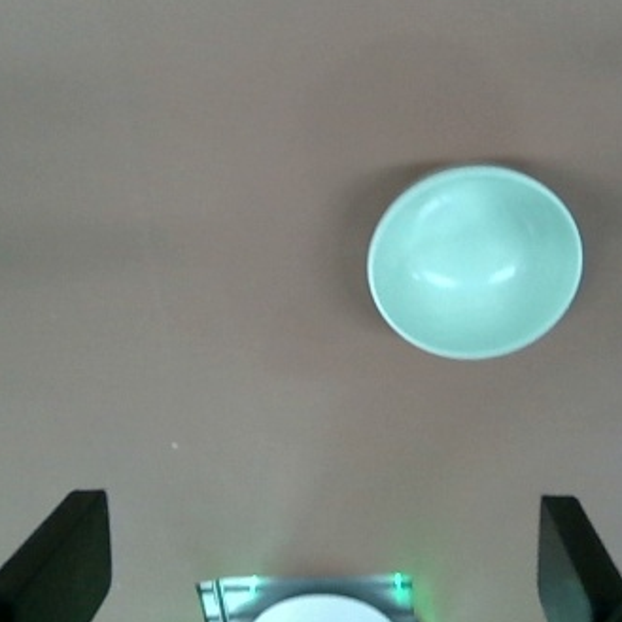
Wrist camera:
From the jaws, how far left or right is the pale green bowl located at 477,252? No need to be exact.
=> My estimate is 8cm to the right.
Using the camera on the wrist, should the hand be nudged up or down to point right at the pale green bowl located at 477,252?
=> Shift up.
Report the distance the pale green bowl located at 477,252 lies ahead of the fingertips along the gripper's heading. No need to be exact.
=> Something like 34cm.
